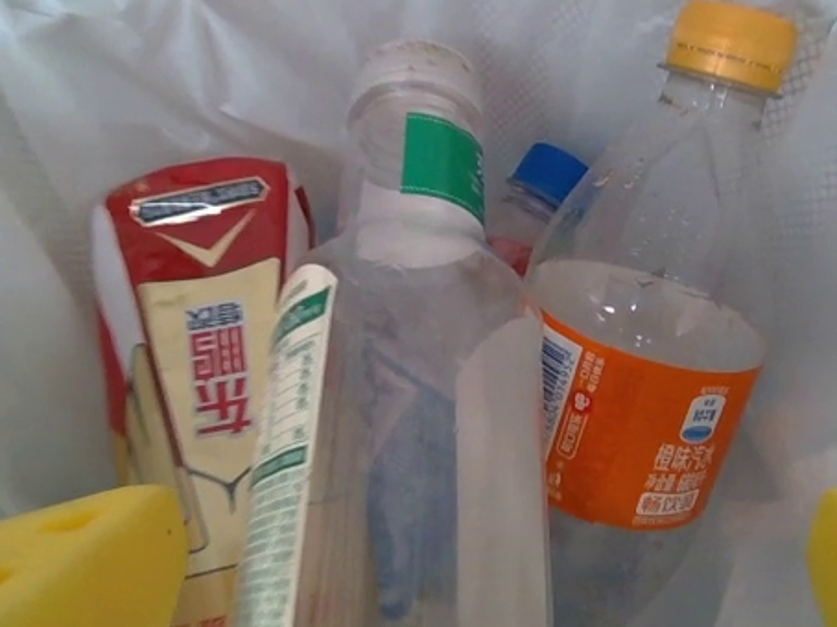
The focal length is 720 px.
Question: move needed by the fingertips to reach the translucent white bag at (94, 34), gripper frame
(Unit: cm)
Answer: Left by 10.5 centimeters; up by 4.1 centimeters; forward by 12.4 centimeters

